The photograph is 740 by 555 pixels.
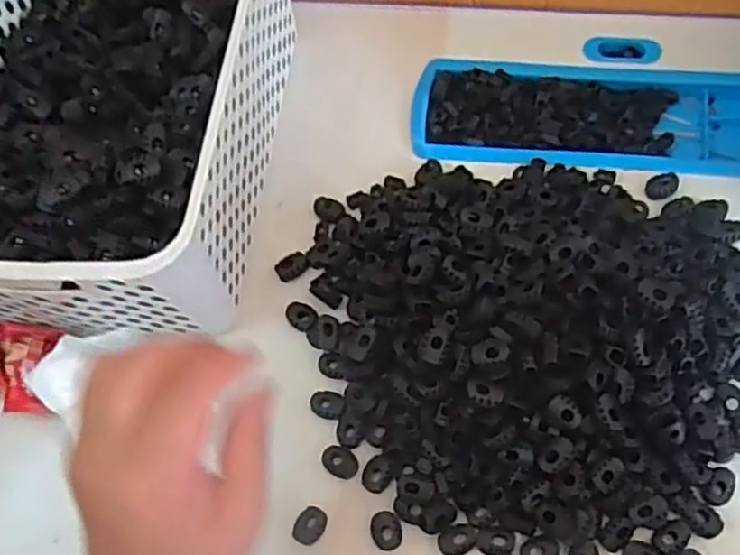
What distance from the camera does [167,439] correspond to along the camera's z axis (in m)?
0.27

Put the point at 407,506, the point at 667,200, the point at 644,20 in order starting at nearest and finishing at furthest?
the point at 407,506
the point at 667,200
the point at 644,20

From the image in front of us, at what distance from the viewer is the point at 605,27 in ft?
1.88

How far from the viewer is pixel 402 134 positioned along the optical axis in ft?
1.76

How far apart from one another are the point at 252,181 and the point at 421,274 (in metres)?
0.14

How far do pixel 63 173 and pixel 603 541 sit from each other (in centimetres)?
37.9

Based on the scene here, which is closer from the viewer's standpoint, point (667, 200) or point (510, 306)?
point (510, 306)

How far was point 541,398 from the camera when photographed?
37.1 centimetres

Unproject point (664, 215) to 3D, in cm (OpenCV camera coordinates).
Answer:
(19.9, -4.2, 45.9)

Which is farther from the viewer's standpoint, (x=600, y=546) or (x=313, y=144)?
(x=313, y=144)

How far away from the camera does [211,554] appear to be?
0.28 metres

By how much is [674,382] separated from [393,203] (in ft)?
0.70

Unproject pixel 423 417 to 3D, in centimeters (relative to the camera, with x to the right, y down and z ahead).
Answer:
(3.1, 8.1, 39.1)

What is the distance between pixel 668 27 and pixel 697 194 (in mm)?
172

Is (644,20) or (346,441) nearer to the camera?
(346,441)

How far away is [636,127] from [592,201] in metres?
0.09

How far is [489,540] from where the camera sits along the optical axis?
1.216 ft

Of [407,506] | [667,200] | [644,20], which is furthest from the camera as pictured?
[644,20]

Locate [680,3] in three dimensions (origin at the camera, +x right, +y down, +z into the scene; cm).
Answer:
(24.9, -21.6, 56.3)

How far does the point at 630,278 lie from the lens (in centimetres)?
38.4

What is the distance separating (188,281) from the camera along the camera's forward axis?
0.41 metres

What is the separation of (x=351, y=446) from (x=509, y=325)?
12.1 cm

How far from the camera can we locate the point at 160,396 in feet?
0.91
